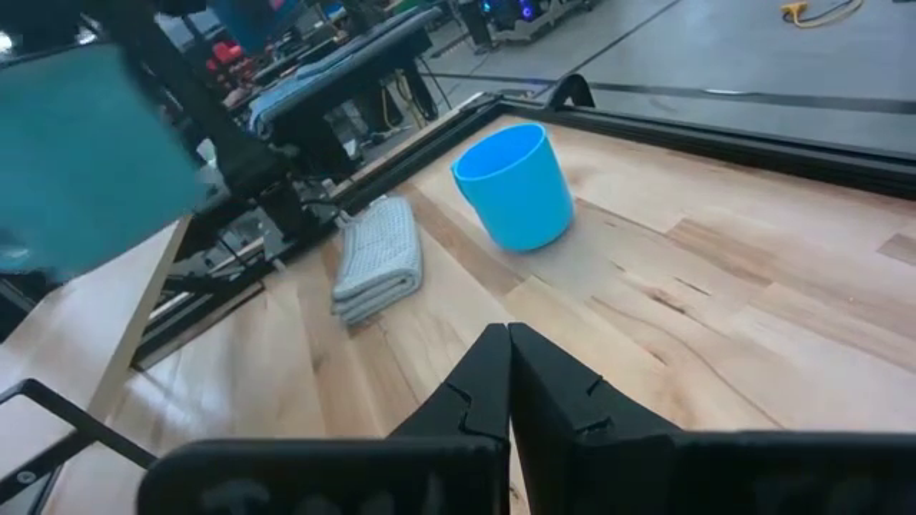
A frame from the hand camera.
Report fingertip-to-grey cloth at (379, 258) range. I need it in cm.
~41.9 cm
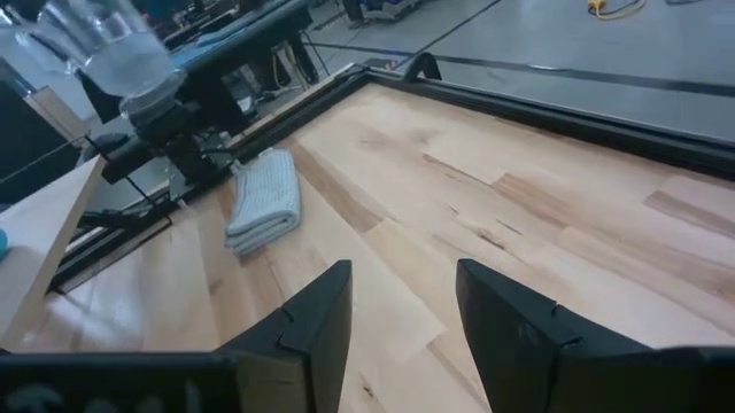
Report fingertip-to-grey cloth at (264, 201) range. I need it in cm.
~42.3 cm
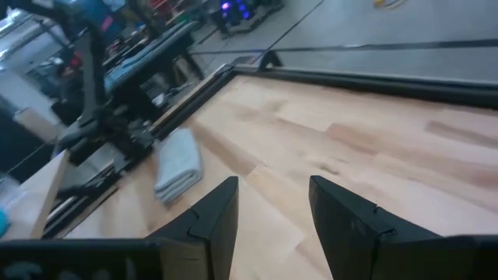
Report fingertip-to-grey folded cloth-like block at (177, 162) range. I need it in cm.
~42.7 cm
